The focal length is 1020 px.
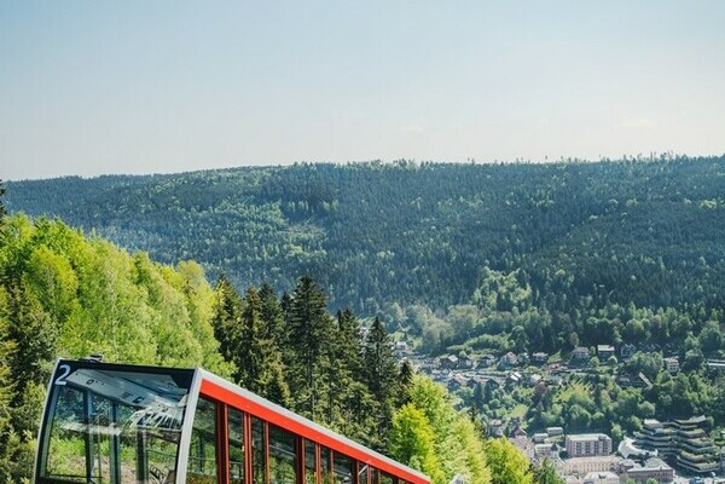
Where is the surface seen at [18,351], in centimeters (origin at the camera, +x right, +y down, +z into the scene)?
(-1104, 351, 3272)

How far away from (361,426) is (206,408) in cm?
3941

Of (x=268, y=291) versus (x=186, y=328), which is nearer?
(x=186, y=328)

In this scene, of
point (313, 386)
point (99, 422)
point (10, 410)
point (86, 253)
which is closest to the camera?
point (99, 422)

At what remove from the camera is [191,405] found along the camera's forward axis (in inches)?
551

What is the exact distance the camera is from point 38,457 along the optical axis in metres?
15.0

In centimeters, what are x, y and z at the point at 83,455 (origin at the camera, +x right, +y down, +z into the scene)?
(-403, 309, 1474)

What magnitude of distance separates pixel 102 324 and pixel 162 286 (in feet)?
30.8

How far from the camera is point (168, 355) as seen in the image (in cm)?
4366

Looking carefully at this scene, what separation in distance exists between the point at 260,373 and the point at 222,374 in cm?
216

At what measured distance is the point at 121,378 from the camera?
14664 millimetres

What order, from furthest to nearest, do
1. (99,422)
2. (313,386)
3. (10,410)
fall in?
(313,386) > (10,410) > (99,422)

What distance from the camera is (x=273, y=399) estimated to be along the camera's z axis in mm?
47438

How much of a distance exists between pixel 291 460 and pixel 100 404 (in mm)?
3595

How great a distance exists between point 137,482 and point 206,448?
1.06 m

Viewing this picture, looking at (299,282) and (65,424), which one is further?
(299,282)

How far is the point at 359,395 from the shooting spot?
178ft

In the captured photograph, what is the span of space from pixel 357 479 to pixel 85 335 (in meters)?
19.9

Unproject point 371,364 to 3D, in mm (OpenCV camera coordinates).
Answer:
(511, 6913, 57438)

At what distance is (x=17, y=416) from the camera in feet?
104

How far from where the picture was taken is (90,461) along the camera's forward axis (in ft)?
48.1

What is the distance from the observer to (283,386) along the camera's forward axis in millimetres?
47312

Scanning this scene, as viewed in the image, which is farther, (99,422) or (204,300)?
(204,300)
